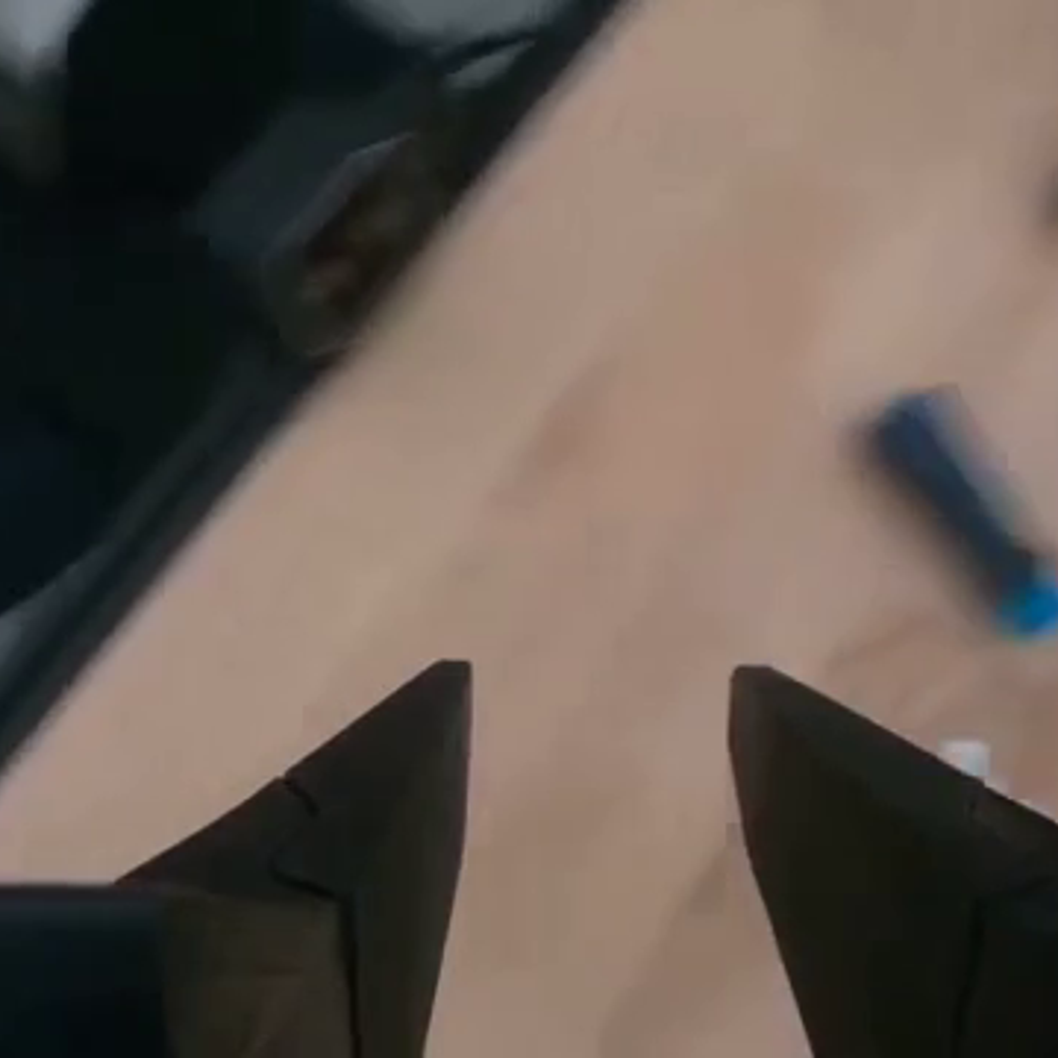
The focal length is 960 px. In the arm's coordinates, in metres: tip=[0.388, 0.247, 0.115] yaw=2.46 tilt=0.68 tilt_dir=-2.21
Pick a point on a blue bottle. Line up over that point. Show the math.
Blue bottle: at (974, 527)
Going straight down, the gripper lands at: (593, 774)
Gap right in the image ≈ 0.092 m
Gap up in the image ≈ 0.057 m
Image right, in the arm's axes = (cos(yaw), sin(yaw)) = (cos(2.46), sin(2.46)) = (-0.777, 0.630)
Image up, in the arm's axes = (-sin(yaw), cos(yaw)) = (-0.630, -0.777)
Move = gap right * image right + gap up * image up = 0.092 * (-0.777, 0.630) + 0.057 * (-0.630, -0.777) = (-0.107, 0.014) m
Goal = tip + move = (0.388, 0.247) + (-0.107, 0.014) = (0.281, 0.261) m
Length of the move = sqrt((-0.107)^2 + 0.014^2) = 0.108 m
Lined up to begin with (within 0.02 m)? 0.108 >= 0.02, so no
